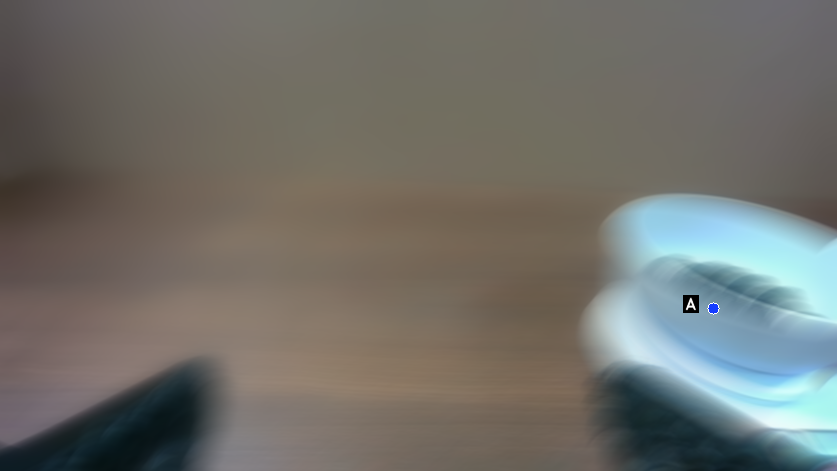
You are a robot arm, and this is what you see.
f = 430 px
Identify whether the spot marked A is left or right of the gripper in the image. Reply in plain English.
Right.

